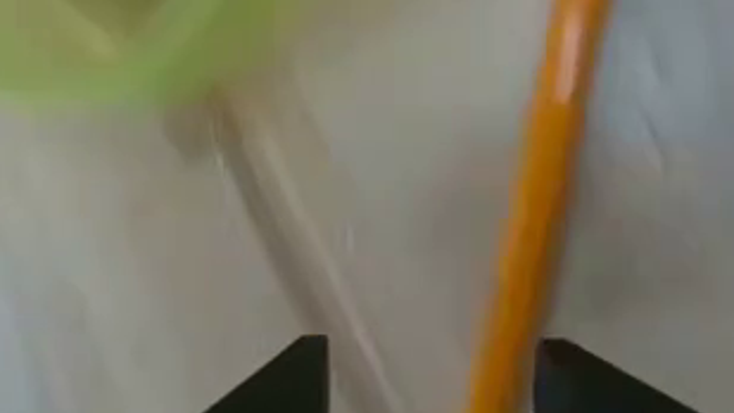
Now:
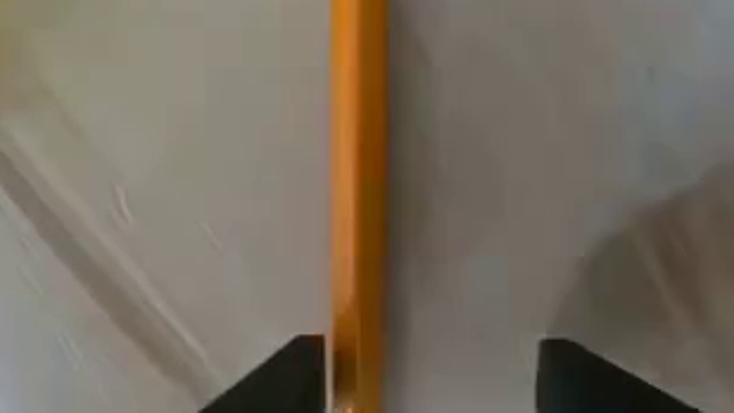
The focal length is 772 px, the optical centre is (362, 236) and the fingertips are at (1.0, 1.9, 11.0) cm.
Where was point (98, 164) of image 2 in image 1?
[337, 192]
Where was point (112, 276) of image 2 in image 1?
[323, 306]
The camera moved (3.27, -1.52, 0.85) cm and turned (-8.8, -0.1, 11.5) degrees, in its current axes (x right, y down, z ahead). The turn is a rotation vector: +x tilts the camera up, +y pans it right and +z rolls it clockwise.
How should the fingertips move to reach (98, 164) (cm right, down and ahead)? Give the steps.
Same point in image 1: (337, 192)
Lens distortion: small
With the camera's turn undone = (337, 192) rotated by (8.8, 0.1, -11.5) degrees = (317, 78)
Disparity in x = 317 - 98 = 219 px
Pixels from centre = 317 - 362 = -45 px
Depth = (focal length · move right - pixels from centre · move ahead) / disparity = (772 · 3.27 - (-45) · 0.85) / 219 = (2524.44 - (-38.25)) / 219 = 2562.69 / 219 = 11.7 cm
Right of the camera = (x - centre x) · depth / focal length = (98 - 362) · 11.7 / 772 = -4.0 cm
Down from the camera = (y - centre y) · depth / focal length = (164 - 236) · 11.7 / 772 = -1.1 cm
Offset = (right, down, depth) - fingertips = (-4.0, -1.1, 11.7) - (1.0, 1.9, 11.0) = (-5.0, -3.0, 0.7) cm
If I closed now, would that point be between the fingertips? no
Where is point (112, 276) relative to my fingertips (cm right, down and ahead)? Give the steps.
Same point in image 1: (323, 306)
Lens distortion: small
With the camera's turn undone = (323, 306) rotated by (8.8, 0.1, -11.5) degrees = (327, 194)
Disparity in x = 327 - 112 = 215 px
Pixels from centre = 327 - 362 = -35 px
Depth = (focal length · move right - pixels from centre · move ahead) / disparity = (772 · 3.27 - (-35) · 0.85) / 215 = (2524.44 - (-29.75)) / 215 = 2554.19 / 215 = 11.9 cm
Right of the camera = (x - centre x) · depth / focal length = (112 - 362) · 11.9 / 772 = -3.9 cm
Down from the camera = (y - centre y) · depth / focal length = (276 - 236) · 11.9 / 772 = 0.6 cm
Offset = (right, down, depth) - fingertips = (-3.9, 0.6, 11.9) - (1.0, 1.9, 11.0) = (-4.9, -1.3, 0.9) cm
If I closed now, would that point be between the fingertips? maybe
